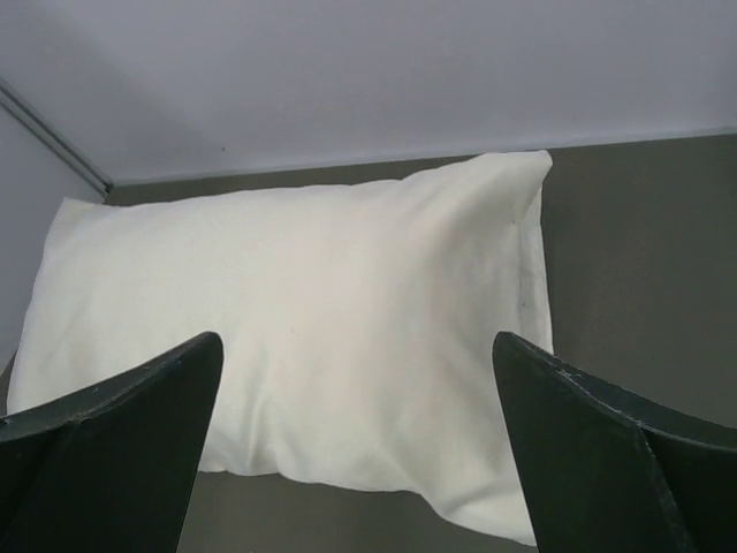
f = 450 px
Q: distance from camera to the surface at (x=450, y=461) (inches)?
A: approximately 14.2 inches
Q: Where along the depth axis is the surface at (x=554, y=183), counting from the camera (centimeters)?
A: approximately 64.0 centimeters
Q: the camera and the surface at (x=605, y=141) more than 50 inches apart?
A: no
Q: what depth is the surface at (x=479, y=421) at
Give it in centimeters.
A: approximately 37.0 centimeters
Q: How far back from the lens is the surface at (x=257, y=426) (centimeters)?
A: approximately 40.4 centimeters
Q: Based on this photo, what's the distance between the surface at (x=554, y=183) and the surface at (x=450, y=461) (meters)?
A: approximately 0.445 meters
